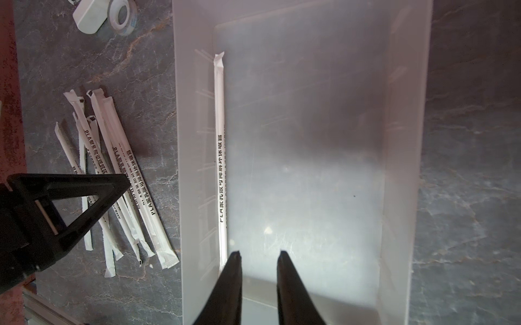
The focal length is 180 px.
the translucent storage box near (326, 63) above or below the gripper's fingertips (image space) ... above
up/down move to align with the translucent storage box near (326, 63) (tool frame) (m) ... up: 0.087
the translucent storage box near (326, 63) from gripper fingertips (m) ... 0.159
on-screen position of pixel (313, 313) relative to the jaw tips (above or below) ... below
